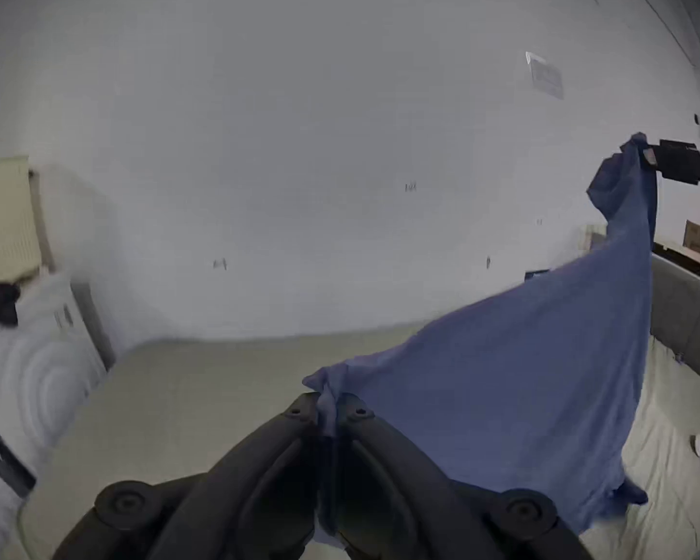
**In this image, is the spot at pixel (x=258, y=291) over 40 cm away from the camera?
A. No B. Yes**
B

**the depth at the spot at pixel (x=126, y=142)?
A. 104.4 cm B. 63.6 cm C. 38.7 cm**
B

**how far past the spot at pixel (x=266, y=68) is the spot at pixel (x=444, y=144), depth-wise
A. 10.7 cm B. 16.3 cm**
B

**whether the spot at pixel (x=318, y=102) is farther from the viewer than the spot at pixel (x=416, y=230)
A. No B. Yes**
A

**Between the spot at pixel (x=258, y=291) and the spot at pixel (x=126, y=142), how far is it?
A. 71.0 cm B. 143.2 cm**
A

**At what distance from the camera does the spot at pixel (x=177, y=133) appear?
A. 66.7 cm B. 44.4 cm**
A

